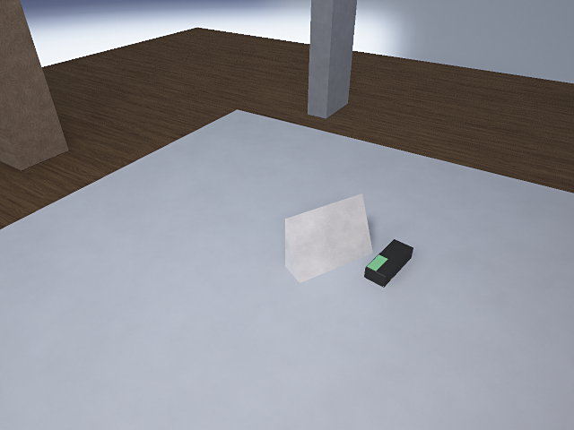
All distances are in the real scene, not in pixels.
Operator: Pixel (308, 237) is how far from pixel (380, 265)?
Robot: 8.9 cm
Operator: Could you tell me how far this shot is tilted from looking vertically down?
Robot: 55 deg
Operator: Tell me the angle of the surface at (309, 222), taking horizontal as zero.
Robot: 65 deg
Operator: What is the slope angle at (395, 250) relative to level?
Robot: 0 deg
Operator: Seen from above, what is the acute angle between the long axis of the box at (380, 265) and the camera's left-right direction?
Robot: 50 deg
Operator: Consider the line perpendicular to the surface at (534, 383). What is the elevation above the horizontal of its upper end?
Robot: 90 deg
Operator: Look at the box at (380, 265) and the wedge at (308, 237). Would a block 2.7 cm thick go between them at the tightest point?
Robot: No
